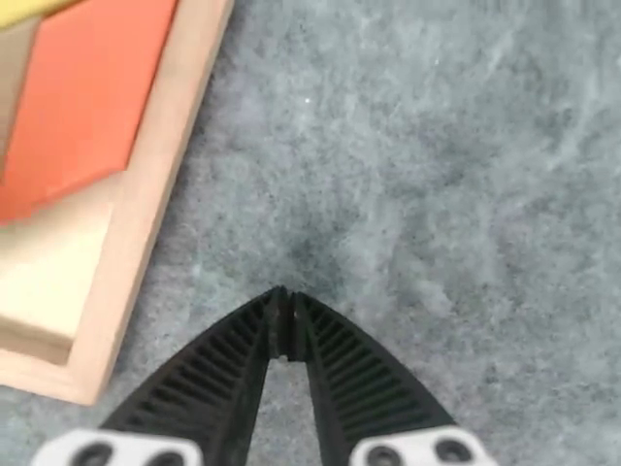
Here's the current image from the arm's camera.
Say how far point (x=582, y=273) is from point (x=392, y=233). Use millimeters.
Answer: 58
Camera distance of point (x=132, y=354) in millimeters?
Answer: 124
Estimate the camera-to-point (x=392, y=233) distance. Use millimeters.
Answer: 122
